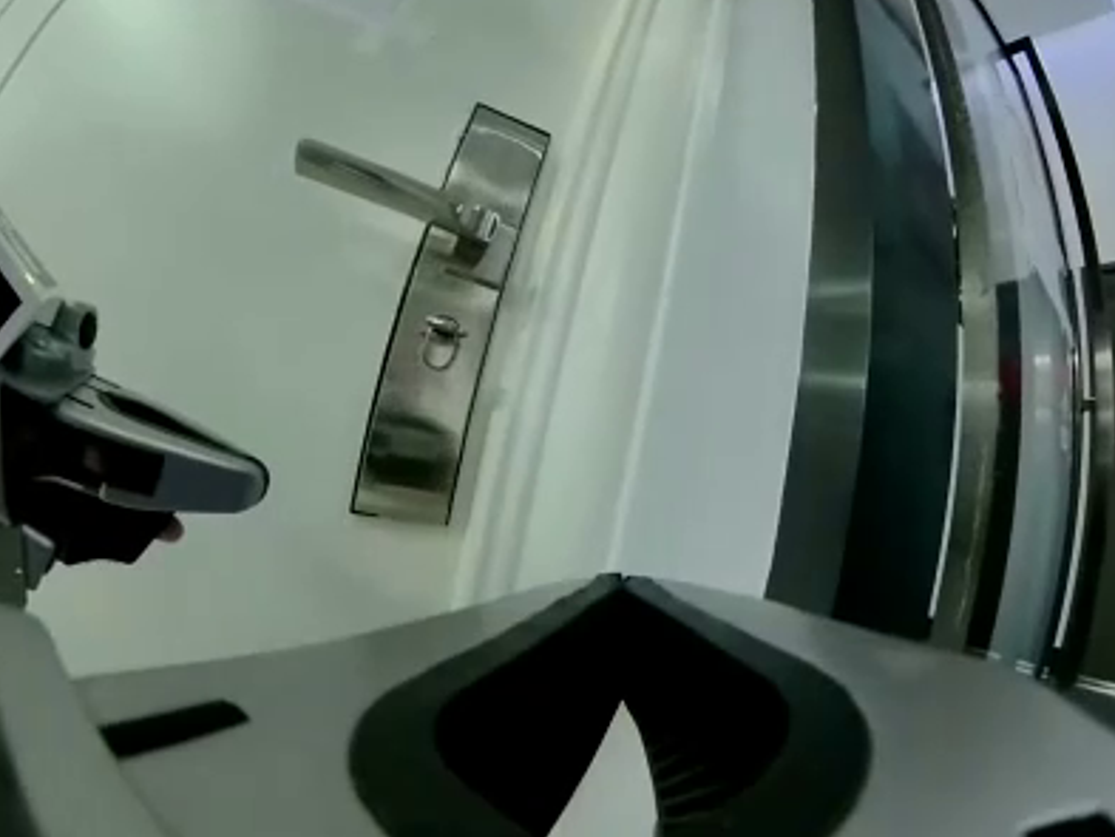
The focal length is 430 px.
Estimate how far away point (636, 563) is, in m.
0.312
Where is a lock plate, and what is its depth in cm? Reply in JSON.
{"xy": [432, 367], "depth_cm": 28.5}
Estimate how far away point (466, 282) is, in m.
0.297
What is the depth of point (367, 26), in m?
0.266
